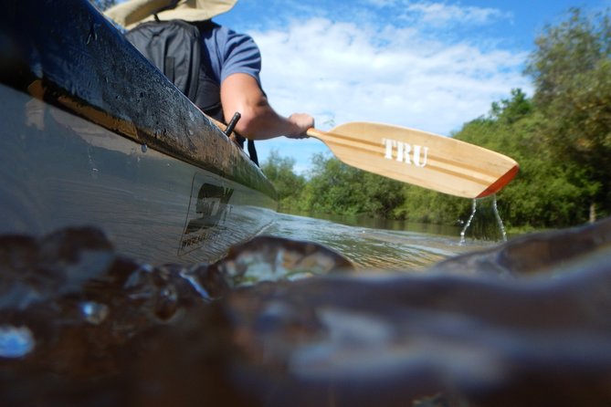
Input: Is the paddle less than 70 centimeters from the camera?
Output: no
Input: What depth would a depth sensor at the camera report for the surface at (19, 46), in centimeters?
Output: 43.3 centimeters
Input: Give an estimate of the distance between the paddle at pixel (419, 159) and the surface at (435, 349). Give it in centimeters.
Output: 96.1 centimeters
